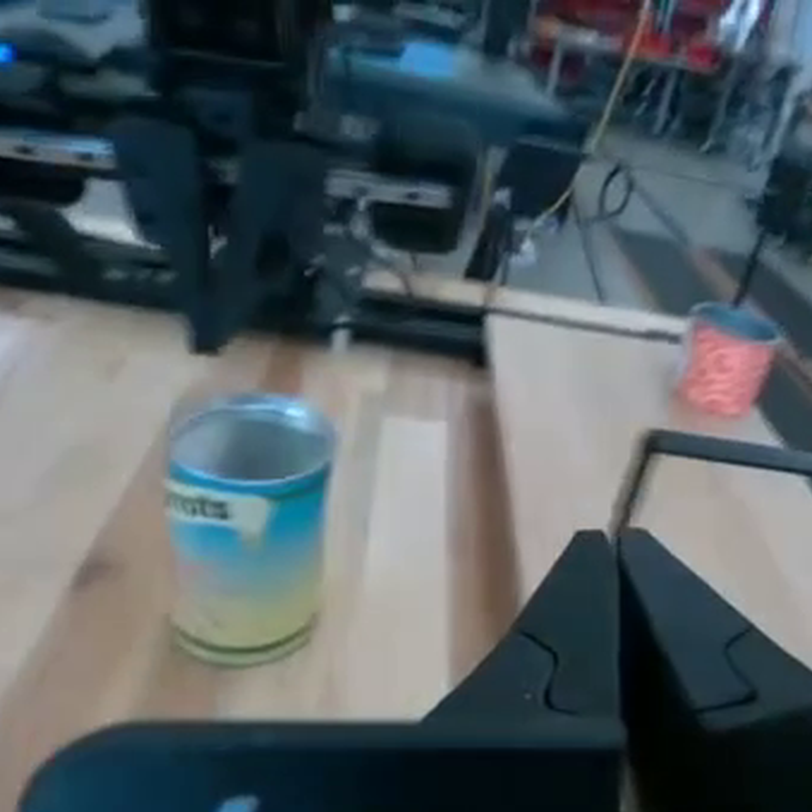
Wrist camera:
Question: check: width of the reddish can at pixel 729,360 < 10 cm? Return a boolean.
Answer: True

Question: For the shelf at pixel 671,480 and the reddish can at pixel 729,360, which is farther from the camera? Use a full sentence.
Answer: Comparing the reddish can at pixel 729,360 and the shelf at pixel 671,480, the more distant object is the reddish can.

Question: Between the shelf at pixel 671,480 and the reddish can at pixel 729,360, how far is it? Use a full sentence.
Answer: The segment joining the reddish can at pixel 729,360 and the shelf at pixel 671,480 has a length of 0.120 m.

